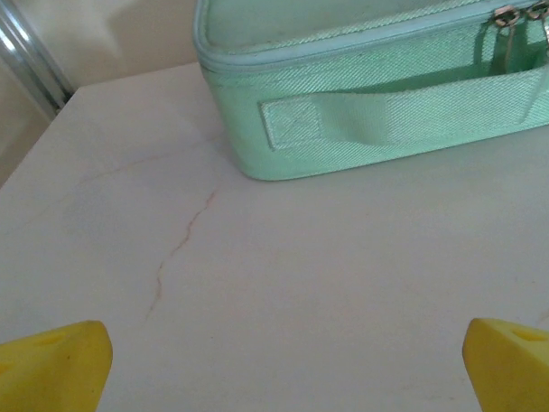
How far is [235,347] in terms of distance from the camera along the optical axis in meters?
0.167

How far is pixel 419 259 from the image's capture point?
17.5 centimetres

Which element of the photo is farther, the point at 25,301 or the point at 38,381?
the point at 25,301

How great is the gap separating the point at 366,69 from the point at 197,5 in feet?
0.461

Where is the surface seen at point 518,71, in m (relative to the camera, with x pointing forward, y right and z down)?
(0.174, 0.122, -0.067)

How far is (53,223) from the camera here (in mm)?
261

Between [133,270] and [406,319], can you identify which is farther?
[133,270]

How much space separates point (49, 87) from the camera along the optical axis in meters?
0.448

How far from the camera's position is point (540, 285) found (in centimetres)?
15.3

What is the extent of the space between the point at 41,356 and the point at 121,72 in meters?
0.460

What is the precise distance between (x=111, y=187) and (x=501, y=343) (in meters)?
0.268

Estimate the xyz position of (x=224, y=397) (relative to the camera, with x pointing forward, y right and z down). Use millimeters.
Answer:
(153, -22, 83)

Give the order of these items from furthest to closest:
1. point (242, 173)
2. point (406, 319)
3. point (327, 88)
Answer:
1. point (242, 173)
2. point (327, 88)
3. point (406, 319)

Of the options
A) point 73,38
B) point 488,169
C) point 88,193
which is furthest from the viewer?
point 73,38

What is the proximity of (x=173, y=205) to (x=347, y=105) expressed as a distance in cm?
13.3

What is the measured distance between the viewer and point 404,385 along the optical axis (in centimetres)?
14.0

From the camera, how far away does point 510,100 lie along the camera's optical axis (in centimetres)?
17.3

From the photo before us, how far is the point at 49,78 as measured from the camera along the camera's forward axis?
0.446m

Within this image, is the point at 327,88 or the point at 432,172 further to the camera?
the point at 432,172

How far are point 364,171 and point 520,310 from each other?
4.39 inches

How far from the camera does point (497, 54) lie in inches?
6.60

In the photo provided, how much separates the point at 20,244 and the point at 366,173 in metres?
0.246

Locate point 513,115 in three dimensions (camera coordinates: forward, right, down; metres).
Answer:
(0.180, 0.123, -0.047)
